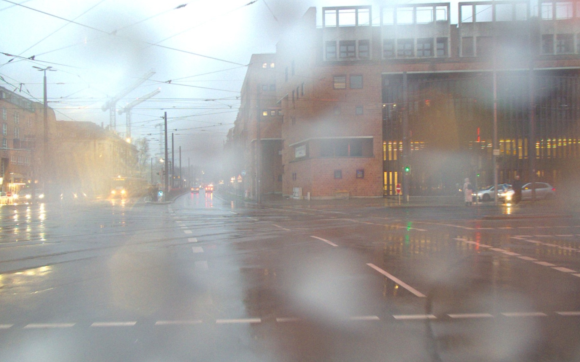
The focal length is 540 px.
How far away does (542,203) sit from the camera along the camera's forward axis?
33.7m

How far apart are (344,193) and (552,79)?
2388 centimetres

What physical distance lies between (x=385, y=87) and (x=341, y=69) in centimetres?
521

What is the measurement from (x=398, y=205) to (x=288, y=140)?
134ft

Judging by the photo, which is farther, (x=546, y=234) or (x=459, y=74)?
(x=459, y=74)

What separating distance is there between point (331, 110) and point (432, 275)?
50480mm

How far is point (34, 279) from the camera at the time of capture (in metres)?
9.48

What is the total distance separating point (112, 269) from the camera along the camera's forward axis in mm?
10242

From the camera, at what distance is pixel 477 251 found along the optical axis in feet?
39.7

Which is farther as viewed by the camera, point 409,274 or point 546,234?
point 546,234

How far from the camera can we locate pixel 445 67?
5782 cm

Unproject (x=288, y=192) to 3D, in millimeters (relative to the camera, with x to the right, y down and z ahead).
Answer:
(-115, 1460, 73824)

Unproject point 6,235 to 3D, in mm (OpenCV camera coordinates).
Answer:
(-25525, 4682, 49179)

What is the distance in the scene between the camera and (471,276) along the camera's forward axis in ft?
30.3

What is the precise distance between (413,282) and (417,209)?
2453 cm

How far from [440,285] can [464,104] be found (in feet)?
92.2

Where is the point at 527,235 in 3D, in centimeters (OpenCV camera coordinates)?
(696, 151, 1567)

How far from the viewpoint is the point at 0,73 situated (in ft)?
78.7

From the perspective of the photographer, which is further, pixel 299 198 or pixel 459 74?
pixel 299 198

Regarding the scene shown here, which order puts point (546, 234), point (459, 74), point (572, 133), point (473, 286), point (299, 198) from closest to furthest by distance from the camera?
1. point (473, 286)
2. point (546, 234)
3. point (572, 133)
4. point (459, 74)
5. point (299, 198)

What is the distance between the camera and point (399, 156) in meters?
58.1

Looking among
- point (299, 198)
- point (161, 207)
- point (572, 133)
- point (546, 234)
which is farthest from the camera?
point (299, 198)

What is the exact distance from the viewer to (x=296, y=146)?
69.1 metres
